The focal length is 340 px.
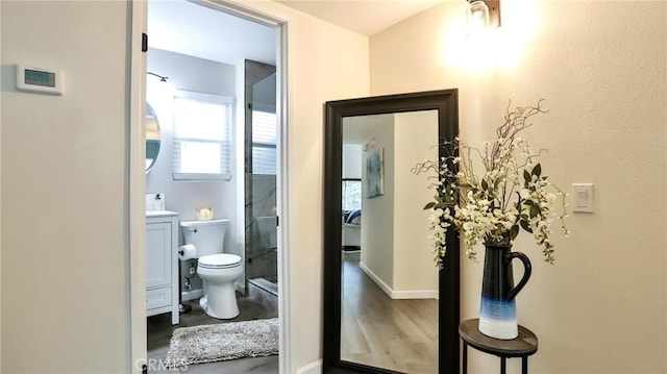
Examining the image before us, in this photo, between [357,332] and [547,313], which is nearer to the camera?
[547,313]

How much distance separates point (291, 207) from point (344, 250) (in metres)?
0.45

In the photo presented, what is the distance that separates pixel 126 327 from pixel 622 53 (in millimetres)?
2298

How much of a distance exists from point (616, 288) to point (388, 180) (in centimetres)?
119

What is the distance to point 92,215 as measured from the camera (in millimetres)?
1398

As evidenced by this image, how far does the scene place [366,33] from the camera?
7.72 feet

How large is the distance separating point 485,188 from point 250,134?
109 inches

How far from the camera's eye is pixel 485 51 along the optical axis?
5.89ft

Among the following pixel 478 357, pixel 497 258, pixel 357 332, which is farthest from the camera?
pixel 357 332

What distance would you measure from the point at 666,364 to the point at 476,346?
24.9 inches

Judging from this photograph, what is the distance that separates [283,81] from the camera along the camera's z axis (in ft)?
6.57

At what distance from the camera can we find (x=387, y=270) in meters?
2.12

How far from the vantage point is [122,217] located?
1.46 m

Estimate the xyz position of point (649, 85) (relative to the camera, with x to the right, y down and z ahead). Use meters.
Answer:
(1.14, -0.36, 1.22)

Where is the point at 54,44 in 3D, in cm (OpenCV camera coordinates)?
(-109, -56, 132)

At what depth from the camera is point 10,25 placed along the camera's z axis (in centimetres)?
124

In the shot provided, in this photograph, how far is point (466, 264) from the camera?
1.88 m

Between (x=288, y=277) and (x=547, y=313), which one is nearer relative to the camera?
(x=547, y=313)

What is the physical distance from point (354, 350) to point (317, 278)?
51cm

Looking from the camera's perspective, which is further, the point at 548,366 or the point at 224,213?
the point at 224,213

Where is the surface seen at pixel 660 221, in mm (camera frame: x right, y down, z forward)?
(1158, 122, 1195)

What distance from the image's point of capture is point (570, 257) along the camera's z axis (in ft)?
4.69

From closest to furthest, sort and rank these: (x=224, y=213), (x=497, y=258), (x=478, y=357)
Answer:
1. (x=497, y=258)
2. (x=478, y=357)
3. (x=224, y=213)
